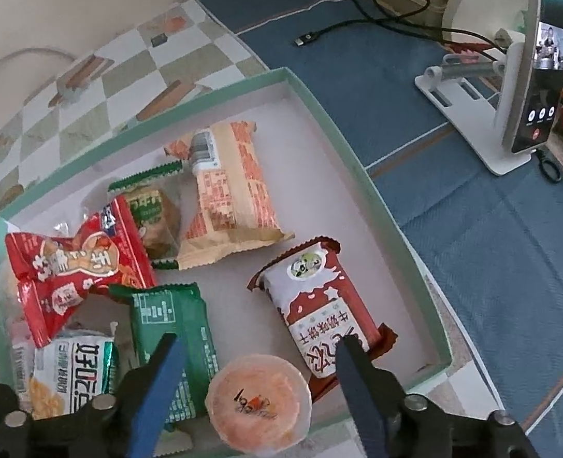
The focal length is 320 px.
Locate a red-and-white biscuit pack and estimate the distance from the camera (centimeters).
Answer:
(317, 310), 15.3 centimeters

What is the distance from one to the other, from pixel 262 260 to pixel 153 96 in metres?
0.203

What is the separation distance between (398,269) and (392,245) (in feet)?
0.048

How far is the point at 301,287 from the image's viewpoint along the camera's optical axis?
0.158 m

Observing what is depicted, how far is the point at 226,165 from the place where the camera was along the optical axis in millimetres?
180

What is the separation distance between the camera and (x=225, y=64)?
0.277m

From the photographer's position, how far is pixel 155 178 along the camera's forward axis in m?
0.206

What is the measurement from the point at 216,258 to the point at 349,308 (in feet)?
0.253

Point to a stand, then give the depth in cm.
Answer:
(506, 95), 16.3 cm

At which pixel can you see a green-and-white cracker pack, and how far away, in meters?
(72,380), 0.126 meters

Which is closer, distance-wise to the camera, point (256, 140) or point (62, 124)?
point (256, 140)

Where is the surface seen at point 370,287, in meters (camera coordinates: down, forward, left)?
(0.033, 0.179, -0.052)

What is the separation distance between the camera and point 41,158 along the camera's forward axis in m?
0.269

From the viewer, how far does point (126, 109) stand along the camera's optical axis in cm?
27.2

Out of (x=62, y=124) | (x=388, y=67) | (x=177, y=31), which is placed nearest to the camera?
(x=388, y=67)

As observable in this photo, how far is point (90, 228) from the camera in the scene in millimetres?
166

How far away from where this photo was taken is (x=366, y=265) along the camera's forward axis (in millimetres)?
184

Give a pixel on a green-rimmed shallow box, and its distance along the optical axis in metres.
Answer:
(325,122), 0.206 metres

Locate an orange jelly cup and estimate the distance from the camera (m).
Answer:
(259,403), 0.126 m

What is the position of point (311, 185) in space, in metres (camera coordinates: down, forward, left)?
(-0.029, 0.210, -0.020)

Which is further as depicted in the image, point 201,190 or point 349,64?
point 349,64

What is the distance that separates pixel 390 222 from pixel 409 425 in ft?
0.388
